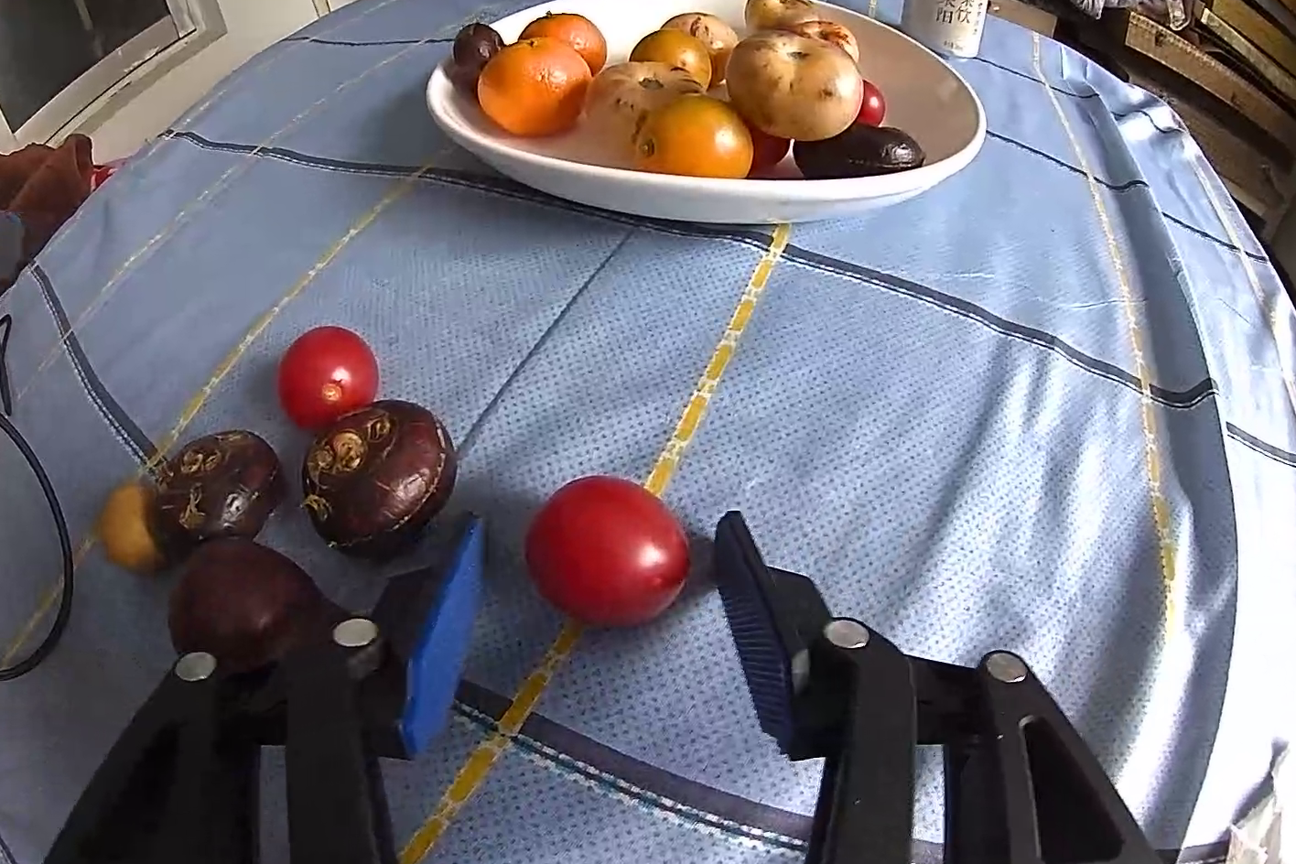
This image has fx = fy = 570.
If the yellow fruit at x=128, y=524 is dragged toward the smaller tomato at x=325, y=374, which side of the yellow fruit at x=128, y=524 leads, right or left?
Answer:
right
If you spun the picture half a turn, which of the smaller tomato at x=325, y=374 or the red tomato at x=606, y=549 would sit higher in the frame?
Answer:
the red tomato
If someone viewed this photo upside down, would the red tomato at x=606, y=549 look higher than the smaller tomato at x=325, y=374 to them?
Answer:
yes
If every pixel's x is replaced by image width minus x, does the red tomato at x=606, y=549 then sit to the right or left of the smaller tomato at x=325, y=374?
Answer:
left
